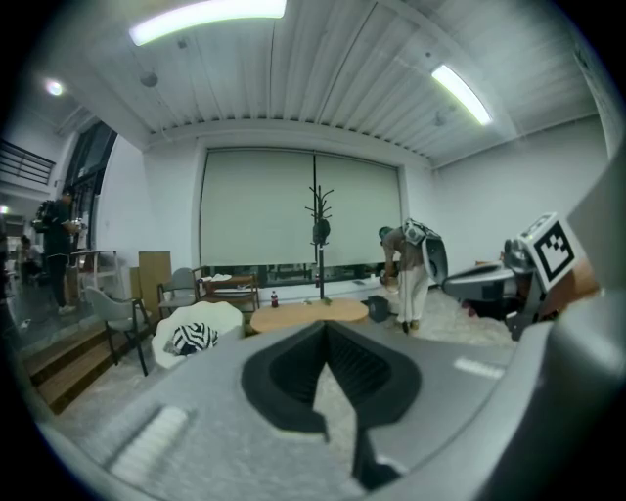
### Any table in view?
Yes.

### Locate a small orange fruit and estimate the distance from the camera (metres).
This image doesn't seem to have a small orange fruit in it.

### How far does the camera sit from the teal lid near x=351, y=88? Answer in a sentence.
There isn't a teal lid in this view.

